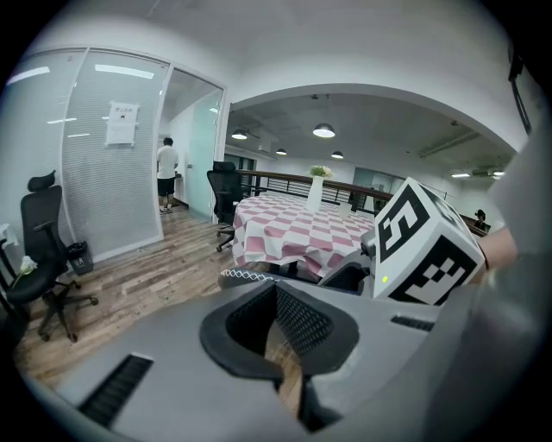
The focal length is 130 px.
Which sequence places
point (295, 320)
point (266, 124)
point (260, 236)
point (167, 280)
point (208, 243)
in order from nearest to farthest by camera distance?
point (295, 320) → point (260, 236) → point (167, 280) → point (208, 243) → point (266, 124)

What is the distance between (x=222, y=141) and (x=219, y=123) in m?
0.296

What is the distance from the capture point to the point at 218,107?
5.317 feet

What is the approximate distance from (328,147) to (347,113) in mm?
2117

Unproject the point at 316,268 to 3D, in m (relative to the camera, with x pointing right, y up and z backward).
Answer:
(0.155, -0.190, -0.463)

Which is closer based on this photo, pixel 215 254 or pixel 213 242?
pixel 215 254

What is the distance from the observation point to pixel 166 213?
2344 mm

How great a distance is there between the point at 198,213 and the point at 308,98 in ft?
13.509

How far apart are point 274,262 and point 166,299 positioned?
1.039 meters

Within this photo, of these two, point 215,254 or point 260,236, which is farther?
point 215,254

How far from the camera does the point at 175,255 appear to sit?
1.278 m

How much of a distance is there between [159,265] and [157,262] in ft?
0.251

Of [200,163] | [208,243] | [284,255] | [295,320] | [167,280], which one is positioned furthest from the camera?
[200,163]

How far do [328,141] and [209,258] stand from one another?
20.317 ft

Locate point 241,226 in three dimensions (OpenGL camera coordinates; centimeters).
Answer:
(-17.1, -4.3, -64.0)

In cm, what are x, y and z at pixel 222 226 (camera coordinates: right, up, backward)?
(-92.9, -15.0, -218.6)

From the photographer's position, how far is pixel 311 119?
3864 millimetres

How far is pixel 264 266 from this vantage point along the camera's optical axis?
138.8 cm

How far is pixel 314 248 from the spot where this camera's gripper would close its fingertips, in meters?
0.345

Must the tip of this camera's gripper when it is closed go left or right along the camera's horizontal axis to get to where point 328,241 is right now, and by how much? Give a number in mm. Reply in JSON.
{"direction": "right", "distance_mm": 191}

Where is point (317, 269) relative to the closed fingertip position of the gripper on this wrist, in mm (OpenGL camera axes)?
(155, -144, -354)

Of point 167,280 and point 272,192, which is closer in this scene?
point 167,280

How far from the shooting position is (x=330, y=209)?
3.352 ft

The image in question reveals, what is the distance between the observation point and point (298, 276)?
1272mm

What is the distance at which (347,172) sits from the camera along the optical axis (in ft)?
17.697

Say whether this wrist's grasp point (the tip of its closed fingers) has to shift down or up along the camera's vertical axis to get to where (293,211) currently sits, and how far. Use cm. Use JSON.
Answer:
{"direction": "up", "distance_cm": 9.7}

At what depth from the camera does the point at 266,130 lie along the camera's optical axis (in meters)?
4.894
